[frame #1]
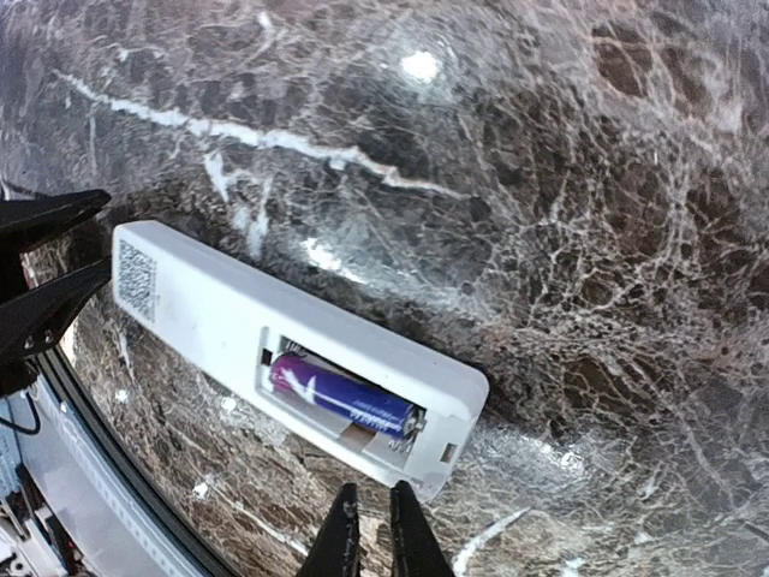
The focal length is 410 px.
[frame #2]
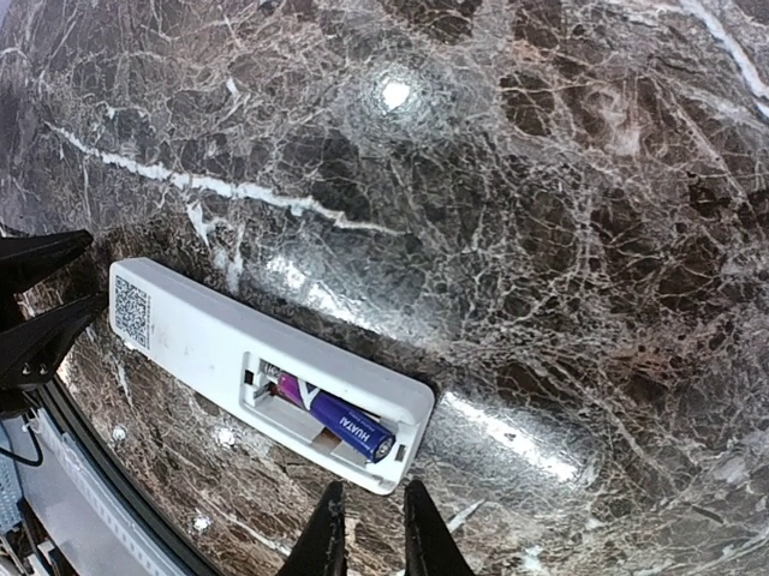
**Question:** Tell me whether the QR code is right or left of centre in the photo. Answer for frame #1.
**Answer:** left

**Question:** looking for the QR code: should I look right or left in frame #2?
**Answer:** left

